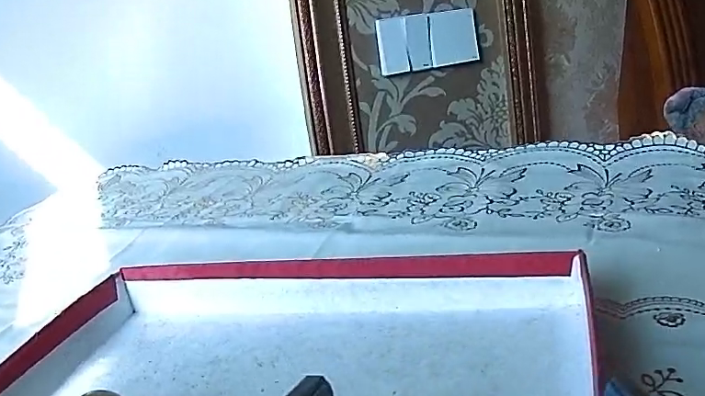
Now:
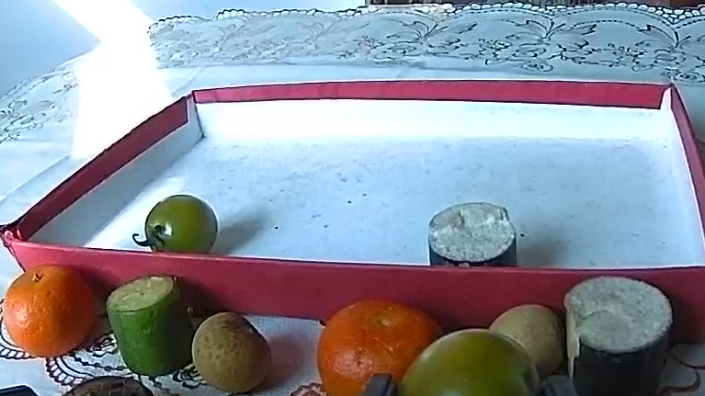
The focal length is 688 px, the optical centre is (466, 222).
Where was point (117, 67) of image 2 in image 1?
[64, 224]
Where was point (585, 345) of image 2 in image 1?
out of view
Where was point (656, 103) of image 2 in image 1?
[566, 270]
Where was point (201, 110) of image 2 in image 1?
[131, 287]
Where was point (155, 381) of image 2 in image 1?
out of view
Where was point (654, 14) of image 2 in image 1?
[585, 151]
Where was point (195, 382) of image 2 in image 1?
out of view
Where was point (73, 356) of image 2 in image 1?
out of view
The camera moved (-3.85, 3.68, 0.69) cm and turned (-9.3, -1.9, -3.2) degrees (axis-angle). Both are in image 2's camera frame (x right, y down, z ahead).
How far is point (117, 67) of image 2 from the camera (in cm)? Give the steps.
Match in image 1: (64, 224)
Lens distortion: too large to triangulate
Depth by eye ≈ 66.0 cm
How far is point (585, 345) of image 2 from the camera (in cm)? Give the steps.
Match in image 1: out of view, so can't triangulate
Depth by eye ≈ 20.6 cm
